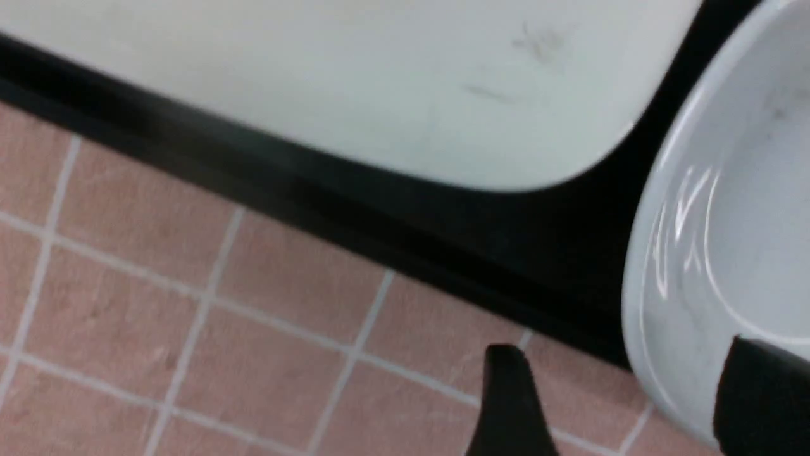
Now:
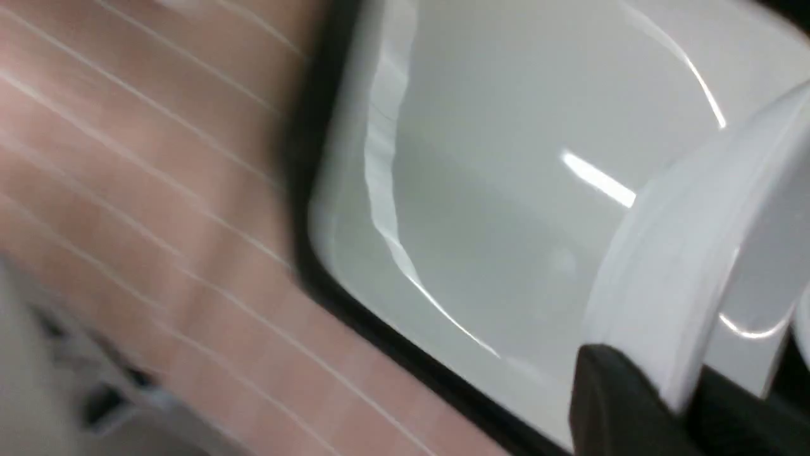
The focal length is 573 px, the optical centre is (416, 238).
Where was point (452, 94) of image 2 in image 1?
out of view
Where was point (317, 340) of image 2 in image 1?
out of view
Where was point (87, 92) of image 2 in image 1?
out of view
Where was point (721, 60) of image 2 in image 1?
out of view
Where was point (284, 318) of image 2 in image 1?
out of view
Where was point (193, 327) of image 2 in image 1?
out of view
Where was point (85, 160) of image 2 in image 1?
out of view
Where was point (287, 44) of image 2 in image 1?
out of view
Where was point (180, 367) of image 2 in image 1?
out of view
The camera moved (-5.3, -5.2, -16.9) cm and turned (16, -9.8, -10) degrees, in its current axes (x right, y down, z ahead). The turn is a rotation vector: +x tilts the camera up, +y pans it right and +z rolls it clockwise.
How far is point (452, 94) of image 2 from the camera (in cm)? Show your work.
In image 1: out of view, so can't triangulate
Depth: about 32.6 cm
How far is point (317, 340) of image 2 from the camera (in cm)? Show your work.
In image 1: out of view, so can't triangulate
Depth: about 35.6 cm
